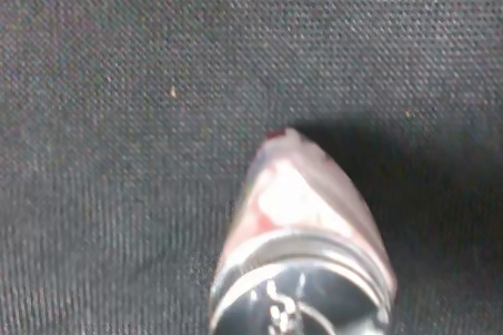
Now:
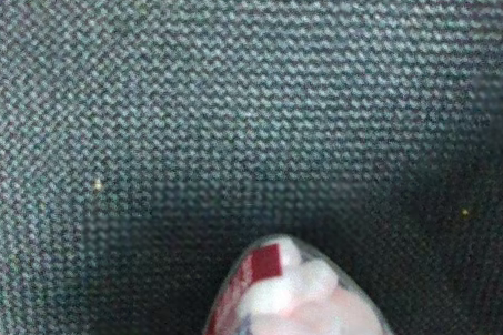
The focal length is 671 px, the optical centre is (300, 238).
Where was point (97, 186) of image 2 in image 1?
[172, 98]
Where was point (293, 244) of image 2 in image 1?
[295, 132]
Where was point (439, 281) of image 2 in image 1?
[396, 168]
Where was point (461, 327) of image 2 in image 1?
[414, 204]
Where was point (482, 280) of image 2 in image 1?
[426, 167]
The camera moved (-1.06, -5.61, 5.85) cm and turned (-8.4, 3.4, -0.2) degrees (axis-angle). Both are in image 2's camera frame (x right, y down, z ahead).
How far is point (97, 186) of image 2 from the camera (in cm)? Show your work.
Match in image 1: (172, 98)
Lens distortion: small
Corrected for the turn = (172, 98) rotated by (8.4, -3.4, 0.2) degrees = (124, -12)
Disparity in y = -12 - 186 = -198 px
Pixels from centre = -12 - 238 = -250 px
Depth = (focal length * move down - pixels from centre * move ahead) / disparity = (671 * (-5.61) - (-250) * 5.85) / (-198) = (-3764.31 - (-1462.5)) / (-198) = -2301.81 / (-198) = 11.6 cm
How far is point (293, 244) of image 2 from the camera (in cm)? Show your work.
Match in image 1: (295, 132)
Lens distortion: small
Corrected for the turn = (295, 132) rotated by (8.4, -3.4, 0.2) degrees = (255, 28)
Disparity in y = 28 - 244 = -216 px
Pixels from centre = 28 - 238 = -210 px
Depth = (focal length * move down - pixels from centre * move ahead) / disparity = (671 * (-5.61) - (-210) * 5.85) / (-216) = (-3764.31 - (-1228.5)) / (-216) = -2535.81 / (-216) = 11.7 cm
